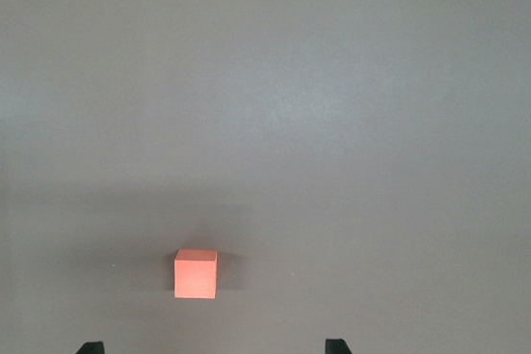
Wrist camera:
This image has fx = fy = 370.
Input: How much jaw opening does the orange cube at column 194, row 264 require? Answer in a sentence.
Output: The real-world width of the orange cube at column 194, row 264 is close to 62 mm.
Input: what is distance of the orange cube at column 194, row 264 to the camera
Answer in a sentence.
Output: From the viewpoint of this photo, the orange cube at column 194, row 264 is 561 mm away.
